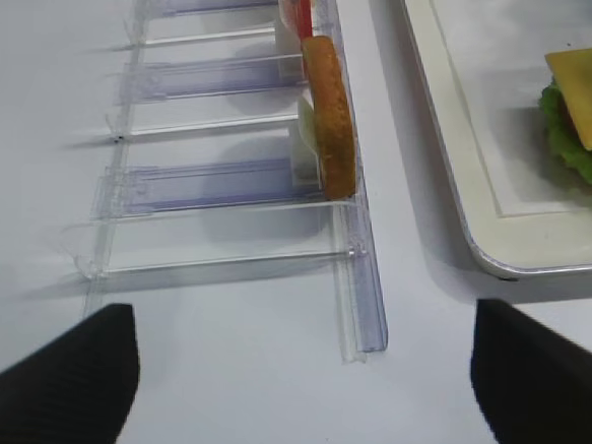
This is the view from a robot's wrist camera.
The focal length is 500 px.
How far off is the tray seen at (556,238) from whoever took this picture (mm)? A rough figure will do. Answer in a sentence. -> The tray seen at (556,238) appears at a camera distance of 314 millimetres.
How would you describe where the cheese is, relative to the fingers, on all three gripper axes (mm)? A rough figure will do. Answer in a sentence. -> In the end effector's own frame, reaching the cheese takes a move of 185 millimetres to the right, 40 millimetres up and 227 millimetres forward.
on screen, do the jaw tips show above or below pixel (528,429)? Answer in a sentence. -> In the photo, the jaw tips are above pixel (528,429).
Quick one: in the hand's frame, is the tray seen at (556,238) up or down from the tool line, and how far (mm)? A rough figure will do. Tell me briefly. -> Move the gripper 54 millimetres down.
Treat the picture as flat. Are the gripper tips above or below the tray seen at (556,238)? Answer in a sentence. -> The gripper tips appear below the tray seen at (556,238) in the picture.
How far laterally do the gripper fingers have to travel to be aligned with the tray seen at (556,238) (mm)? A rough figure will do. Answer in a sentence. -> The off-center distance of the tray seen at (556,238) from the gripper centerline is 161 millimetres to the right.
